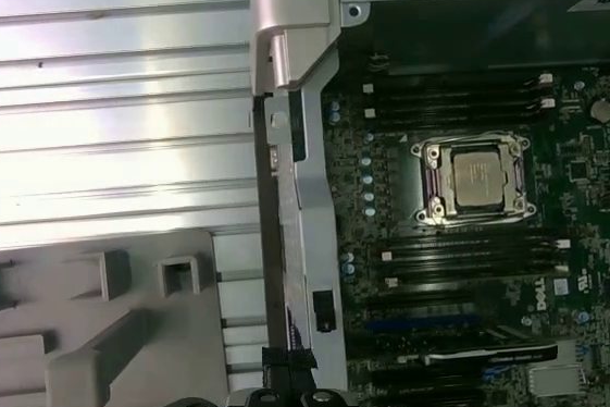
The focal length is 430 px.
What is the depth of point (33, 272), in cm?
36.2
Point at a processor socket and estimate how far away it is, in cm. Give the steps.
Pixel: (473, 181)
Opposite edges: (424, 184), (523, 175)
Span in the image = √((523 − 424)² + (184 − 175)²) = 99 px
Physical span ≈ 8.5 cm
Depth = focal length × physical span / span in the image = 430 × 8.5 / 99 = 36.9 cm
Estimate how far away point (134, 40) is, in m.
0.377
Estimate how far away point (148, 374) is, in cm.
36.0
